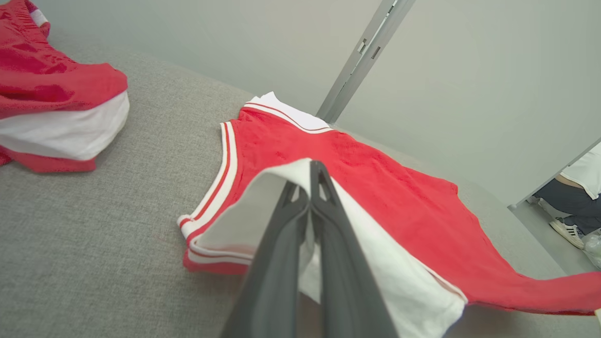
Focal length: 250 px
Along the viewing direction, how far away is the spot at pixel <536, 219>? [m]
2.036 m
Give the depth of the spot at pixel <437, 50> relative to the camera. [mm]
689 mm
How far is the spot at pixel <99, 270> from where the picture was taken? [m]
0.151 m
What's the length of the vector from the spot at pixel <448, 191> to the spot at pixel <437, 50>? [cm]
45.9 cm
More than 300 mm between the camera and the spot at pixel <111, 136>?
no
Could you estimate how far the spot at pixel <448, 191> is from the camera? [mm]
456 mm
